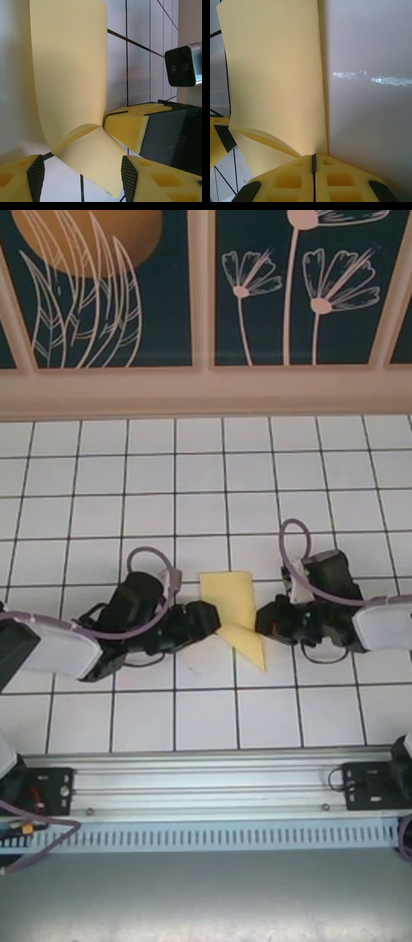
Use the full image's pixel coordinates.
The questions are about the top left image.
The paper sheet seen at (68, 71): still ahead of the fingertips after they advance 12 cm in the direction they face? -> No.
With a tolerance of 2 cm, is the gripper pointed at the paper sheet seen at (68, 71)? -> No.
